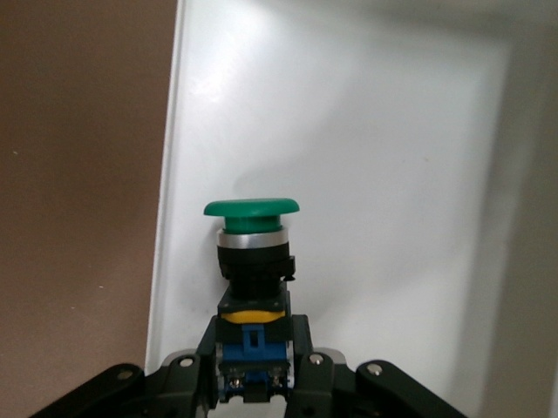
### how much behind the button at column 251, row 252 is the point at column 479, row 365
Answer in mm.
Approx. 77mm.

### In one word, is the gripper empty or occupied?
Occupied

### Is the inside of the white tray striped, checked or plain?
Plain, with no pattern

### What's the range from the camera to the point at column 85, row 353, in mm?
Approx. 249mm.

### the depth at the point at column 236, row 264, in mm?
Approx. 128mm.

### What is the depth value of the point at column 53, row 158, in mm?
Approx. 231mm.

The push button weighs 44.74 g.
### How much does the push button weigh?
The push button weighs 44.74 g.

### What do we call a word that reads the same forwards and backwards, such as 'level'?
A word that reads the same both ways is called a palindrome.

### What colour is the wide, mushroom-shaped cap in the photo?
Green

